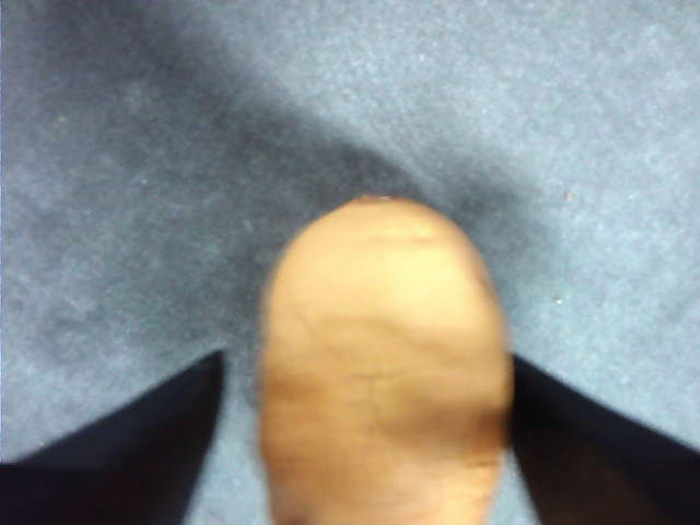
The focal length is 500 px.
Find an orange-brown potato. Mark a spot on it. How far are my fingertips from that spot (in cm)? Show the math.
Where the fingertips would meet: pixel (357, 363), depth ≈ 13.3 cm
Orange-brown potato: pixel (383, 350), depth ≈ 9.7 cm
Forward = object depth - fingertip depth = 9.7 - 13.3 = -3.6 cm
Right of the fingertips ≈ 0.5 cm
Down from the fingertips ≈ -1.0 cm
Total distance = sqrt(forward^2 + right^2 + down^2) = sqrt((-3.6)^2 + 0.5^2 + (-1.0)^2) = 3.8 cm
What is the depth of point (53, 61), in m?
0.14
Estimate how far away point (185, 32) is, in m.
0.14
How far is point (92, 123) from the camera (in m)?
0.15
